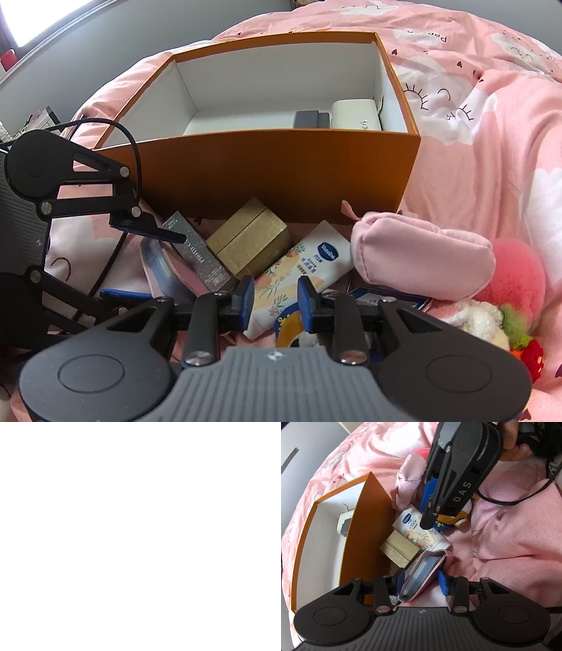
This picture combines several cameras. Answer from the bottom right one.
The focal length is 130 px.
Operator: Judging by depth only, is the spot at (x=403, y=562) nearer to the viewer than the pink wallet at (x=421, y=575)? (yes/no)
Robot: No
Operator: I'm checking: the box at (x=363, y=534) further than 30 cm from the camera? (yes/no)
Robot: No
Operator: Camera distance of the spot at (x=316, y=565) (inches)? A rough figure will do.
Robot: Its depth is about 10 in.
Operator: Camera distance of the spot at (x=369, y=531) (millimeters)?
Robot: Estimated at 207 mm.
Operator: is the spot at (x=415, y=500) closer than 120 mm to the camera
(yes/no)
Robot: No
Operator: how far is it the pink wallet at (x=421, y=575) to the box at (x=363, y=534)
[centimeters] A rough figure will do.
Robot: 12 cm or so.
